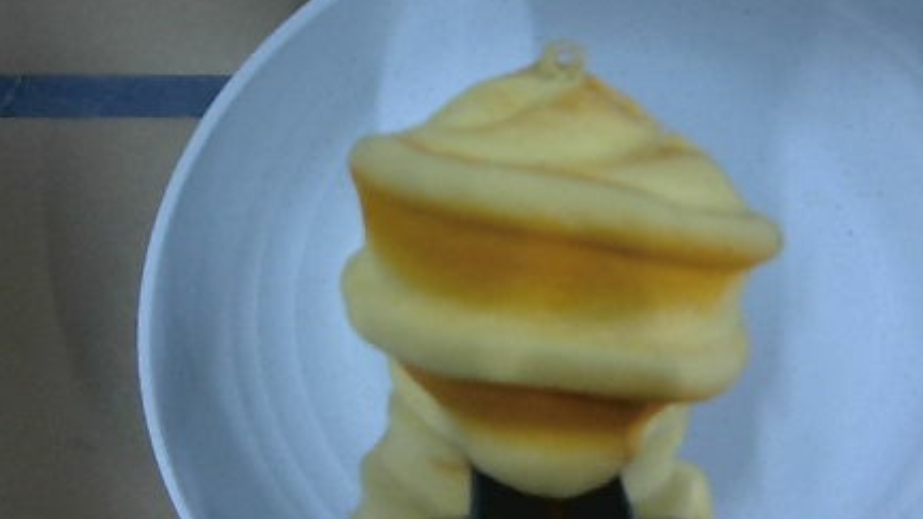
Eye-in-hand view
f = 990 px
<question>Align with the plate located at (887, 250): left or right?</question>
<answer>Easy: right.</answer>
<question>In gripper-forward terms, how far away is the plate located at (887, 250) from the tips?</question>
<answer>The plate located at (887, 250) is 59 millimetres ahead.</answer>
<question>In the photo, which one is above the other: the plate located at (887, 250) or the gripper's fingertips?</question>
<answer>In the photo, the plate located at (887, 250) is above the gripper's fingertips.</answer>
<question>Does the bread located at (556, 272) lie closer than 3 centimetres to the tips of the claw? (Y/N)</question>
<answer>N</answer>
